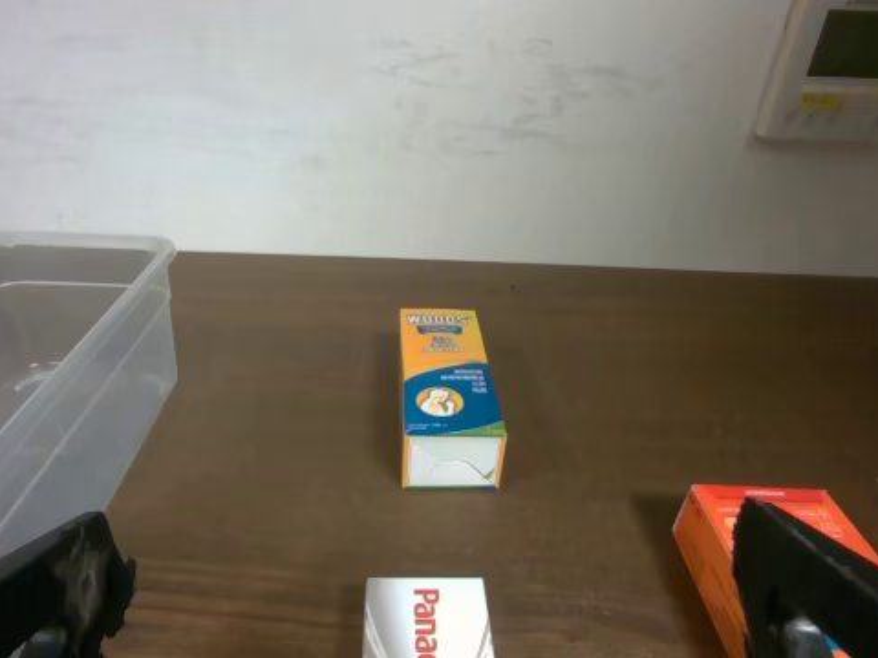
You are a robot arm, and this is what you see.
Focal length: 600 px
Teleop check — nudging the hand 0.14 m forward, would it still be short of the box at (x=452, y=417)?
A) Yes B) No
A
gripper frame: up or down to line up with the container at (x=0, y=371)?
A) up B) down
B
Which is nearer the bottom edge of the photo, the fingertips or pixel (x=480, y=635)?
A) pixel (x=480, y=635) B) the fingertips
A
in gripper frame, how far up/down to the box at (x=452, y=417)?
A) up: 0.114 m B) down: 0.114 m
B
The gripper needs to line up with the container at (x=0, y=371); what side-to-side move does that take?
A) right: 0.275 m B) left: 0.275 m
B
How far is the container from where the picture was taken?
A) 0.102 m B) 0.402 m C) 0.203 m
B
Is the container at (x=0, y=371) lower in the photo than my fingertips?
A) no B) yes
A
